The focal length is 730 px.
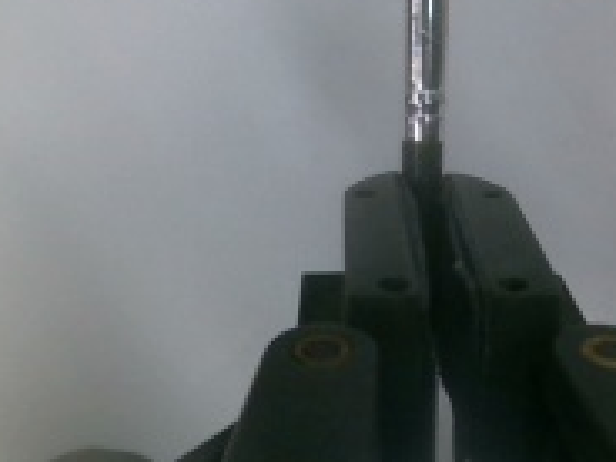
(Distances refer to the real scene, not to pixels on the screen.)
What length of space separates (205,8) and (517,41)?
74 millimetres

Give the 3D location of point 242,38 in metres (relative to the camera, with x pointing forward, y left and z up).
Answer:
(0.172, 0.015, 0.046)

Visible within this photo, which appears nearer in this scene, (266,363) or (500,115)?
(266,363)

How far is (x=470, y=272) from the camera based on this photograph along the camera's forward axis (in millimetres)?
80

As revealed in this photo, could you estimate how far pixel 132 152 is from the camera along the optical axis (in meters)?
0.17

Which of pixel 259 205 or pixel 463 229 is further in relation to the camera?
pixel 259 205

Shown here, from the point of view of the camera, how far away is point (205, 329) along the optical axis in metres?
0.17

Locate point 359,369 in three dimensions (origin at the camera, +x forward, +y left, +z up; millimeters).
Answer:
(68, -5, -13)

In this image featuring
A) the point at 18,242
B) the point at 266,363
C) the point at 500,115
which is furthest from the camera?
the point at 18,242

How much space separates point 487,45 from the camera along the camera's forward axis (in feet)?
0.53

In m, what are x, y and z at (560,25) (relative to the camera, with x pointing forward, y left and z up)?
(0.158, -0.057, 0.046)

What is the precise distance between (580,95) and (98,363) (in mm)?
125

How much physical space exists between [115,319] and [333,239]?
0.05 meters

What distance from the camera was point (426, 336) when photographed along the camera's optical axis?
76 millimetres

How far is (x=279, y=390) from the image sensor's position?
65 millimetres

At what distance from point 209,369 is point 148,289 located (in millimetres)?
23

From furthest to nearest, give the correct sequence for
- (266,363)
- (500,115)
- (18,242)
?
(18,242)
(500,115)
(266,363)

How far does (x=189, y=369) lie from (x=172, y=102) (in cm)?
6.2

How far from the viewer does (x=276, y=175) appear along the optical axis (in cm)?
16.7

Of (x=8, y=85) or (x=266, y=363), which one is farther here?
(x=8, y=85)

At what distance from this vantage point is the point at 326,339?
0.07m

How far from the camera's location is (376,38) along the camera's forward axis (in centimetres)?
16.6

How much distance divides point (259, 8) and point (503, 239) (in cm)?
10.8
